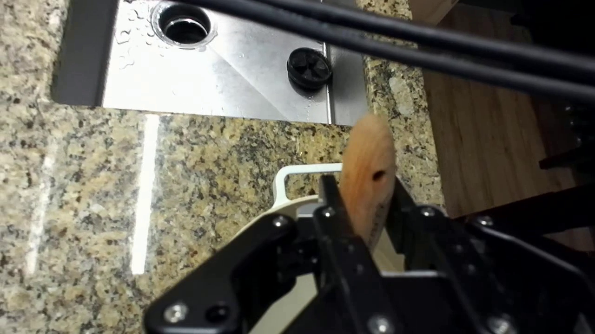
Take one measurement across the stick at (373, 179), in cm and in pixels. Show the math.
Real size ≈ 2.2 cm
Edge pixels: (340, 175), (392, 182)
Apparent size = √((392 - 340)² + (182 - 175)²) = 52 px
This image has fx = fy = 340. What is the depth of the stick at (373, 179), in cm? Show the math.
Depth = focal length × real size / apparent size = 340 × 2.2 / 52 = 14.4 cm
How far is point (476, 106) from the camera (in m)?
1.693
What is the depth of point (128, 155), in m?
0.376
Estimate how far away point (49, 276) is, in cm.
32.4
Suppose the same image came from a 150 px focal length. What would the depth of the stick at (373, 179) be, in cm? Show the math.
Depth = focal length × real size / apparent size = 150 × 2.2 / 52 = 6.3 cm
